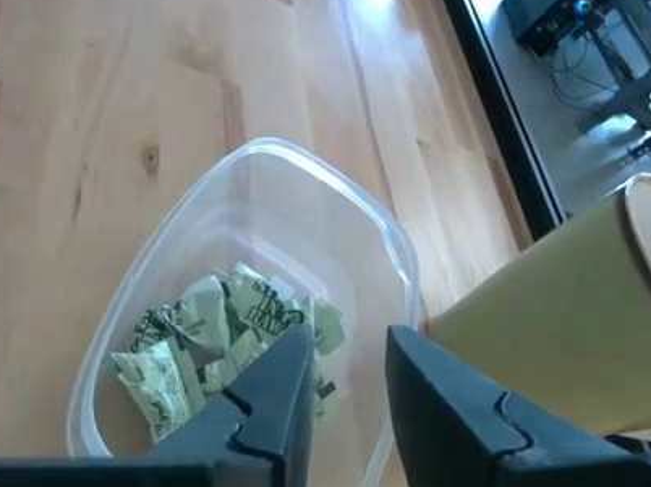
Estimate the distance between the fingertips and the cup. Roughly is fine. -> Something like 119 mm.
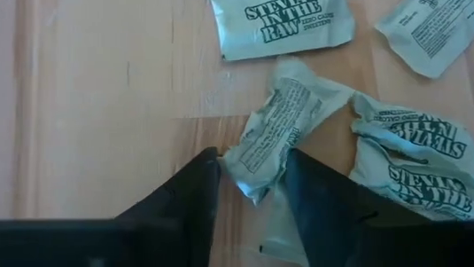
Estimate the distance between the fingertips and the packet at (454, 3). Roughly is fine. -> Something like 116 mm.
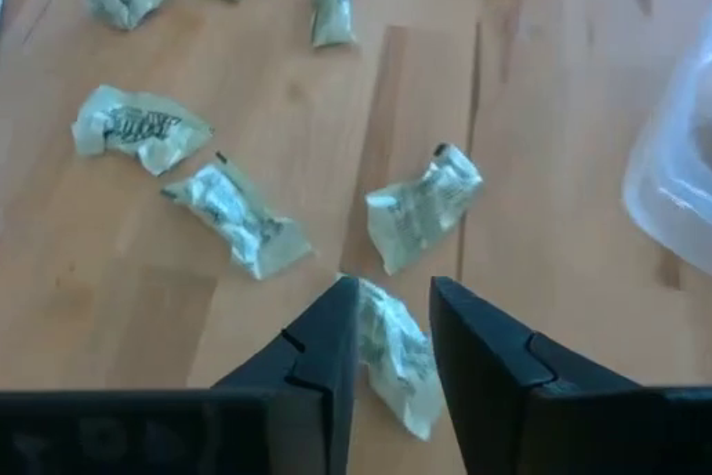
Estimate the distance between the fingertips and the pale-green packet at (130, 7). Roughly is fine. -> Something like 198 mm.
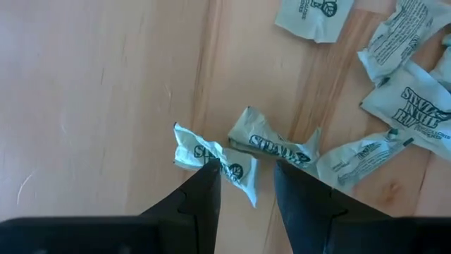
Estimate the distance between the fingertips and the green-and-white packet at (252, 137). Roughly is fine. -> Something like 19 mm.
